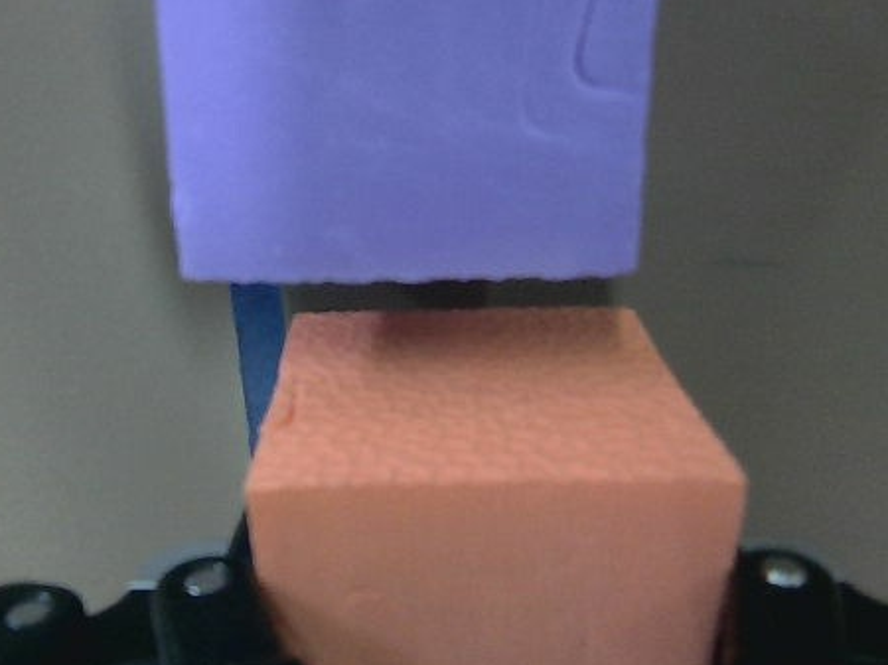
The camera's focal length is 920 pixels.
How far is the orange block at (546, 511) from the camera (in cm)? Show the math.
Actual size ≈ 5.7 cm
Endpoints: (247, 511), (742, 511)
Size in the image = 742 − 247 = 495 px
Distance from the camera = focal length × actual size / size in the image = 920 × 5.7 / 495 = 10.6 cm
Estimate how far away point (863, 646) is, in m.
0.096
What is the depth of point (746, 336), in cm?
18.0
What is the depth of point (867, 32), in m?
0.162
